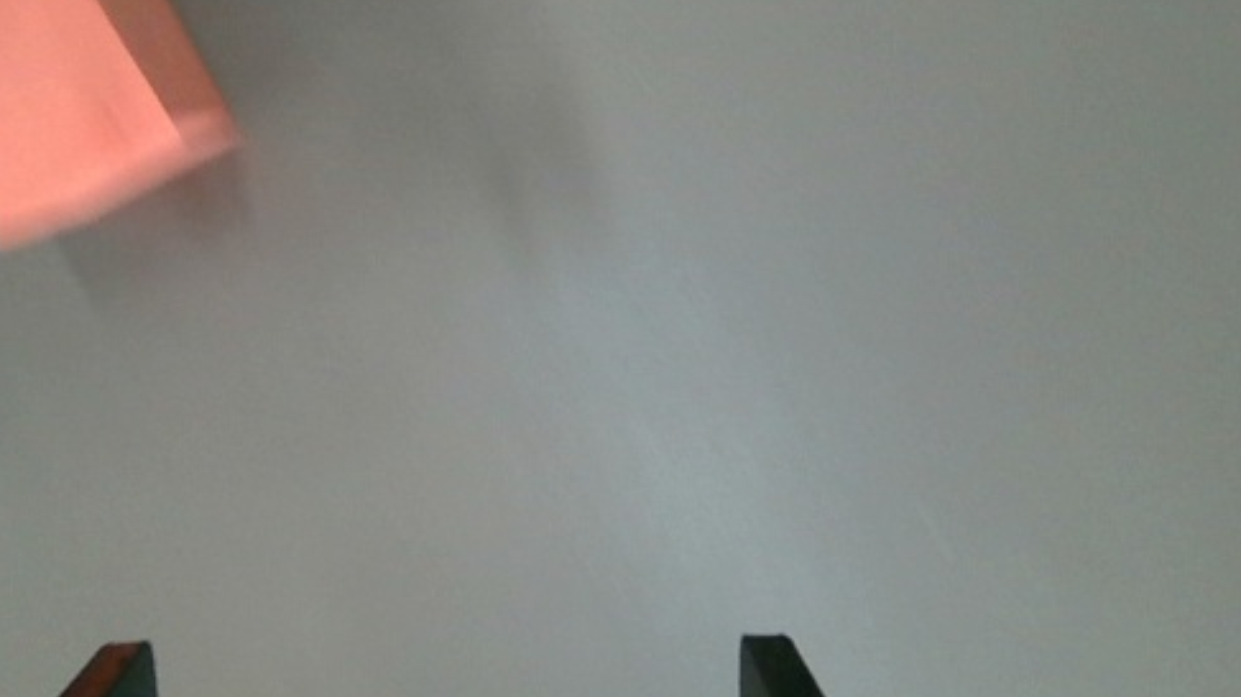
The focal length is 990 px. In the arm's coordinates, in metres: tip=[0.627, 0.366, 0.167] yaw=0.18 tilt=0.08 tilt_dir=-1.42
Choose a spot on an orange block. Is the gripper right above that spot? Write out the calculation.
Orange block: pixel (39, 54)
Where the gripper would land: (477, 376)
Gap right in the picture ≈ -0.105 m
Gap up in the picture ≈ 0.104 m
Picture right, in the arm's axes = (cos(yaw), sin(yaw)) = (cos(0.18), sin(0.18)) = (0.984, 0.179)
Picture up, in the arm's axes = (-sin(yaw), cos(yaw)) = (-0.179, 0.984)
Move = gap right · picture right + gap up · picture up = -0.105 · (0.984, 0.179) + 0.104 · (-0.179, 0.984) = (-0.122, 0.084) m
Target = tip + move = (0.627, 0.366) + (-0.122, 0.084) = (0.505, 0.450) m
Length of the move = √((-0.122)² + 0.084²) = 0.148 m
Lined up (within 0.02 m)? 0.148 ≥ 0.02, so no
